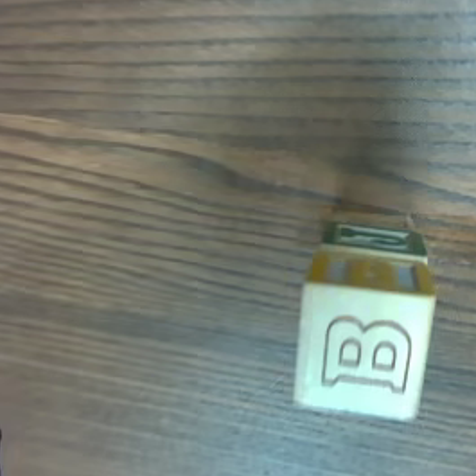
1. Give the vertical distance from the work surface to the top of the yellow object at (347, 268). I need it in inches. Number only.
3.4
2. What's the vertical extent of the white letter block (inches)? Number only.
3.6
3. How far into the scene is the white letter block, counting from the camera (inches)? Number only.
5.0
